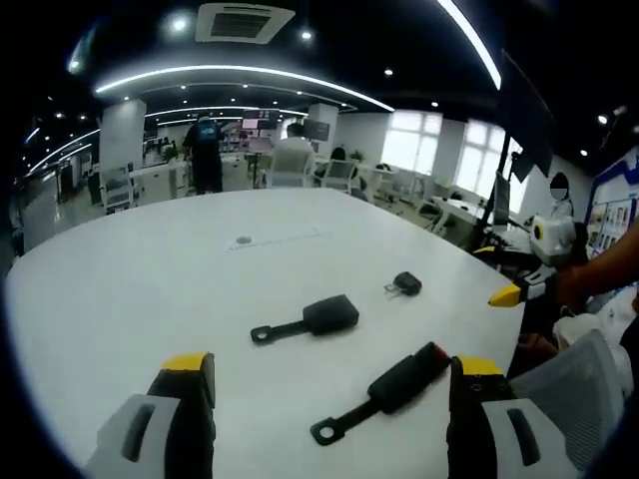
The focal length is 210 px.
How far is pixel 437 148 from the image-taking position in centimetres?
365.4

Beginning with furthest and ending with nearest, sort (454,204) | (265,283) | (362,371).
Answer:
(454,204)
(265,283)
(362,371)

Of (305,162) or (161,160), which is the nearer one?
(305,162)

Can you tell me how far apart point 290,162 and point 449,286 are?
6.825 ft

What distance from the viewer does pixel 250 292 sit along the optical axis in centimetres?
34.2

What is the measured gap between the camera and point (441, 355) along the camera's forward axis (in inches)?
9.27

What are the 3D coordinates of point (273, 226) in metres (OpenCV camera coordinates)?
(-0.168, -0.092, 0.610)

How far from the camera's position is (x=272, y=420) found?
167mm

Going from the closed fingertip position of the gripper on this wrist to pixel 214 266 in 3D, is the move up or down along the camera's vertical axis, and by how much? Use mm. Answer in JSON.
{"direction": "up", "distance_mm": 38}

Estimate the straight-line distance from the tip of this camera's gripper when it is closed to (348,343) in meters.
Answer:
0.178

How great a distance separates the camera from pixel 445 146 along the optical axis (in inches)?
138.03

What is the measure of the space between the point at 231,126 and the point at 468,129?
4990mm

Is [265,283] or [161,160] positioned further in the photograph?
[161,160]

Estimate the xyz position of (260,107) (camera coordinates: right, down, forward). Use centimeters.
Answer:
(-196.9, -424.9, 466.2)

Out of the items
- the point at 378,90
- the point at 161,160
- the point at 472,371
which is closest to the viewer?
the point at 472,371

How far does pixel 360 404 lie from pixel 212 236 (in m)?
0.517

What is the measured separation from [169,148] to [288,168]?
2.281 meters

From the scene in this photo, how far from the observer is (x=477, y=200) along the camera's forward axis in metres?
3.154

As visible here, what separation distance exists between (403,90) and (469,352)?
4.919 metres

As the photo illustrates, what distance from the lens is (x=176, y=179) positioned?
2.178 m

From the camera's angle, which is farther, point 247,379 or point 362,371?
point 362,371

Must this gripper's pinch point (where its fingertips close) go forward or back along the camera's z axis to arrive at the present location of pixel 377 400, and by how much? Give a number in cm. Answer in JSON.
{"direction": "forward", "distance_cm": 7.6}

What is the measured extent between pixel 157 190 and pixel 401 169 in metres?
4.493

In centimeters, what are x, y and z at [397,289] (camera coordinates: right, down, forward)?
(14.0, 6.8, 41.3)

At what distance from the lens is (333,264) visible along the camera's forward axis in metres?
0.463

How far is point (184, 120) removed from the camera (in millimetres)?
3842

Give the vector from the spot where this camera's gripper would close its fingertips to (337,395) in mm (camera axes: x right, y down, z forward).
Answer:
(6, 103, 92)
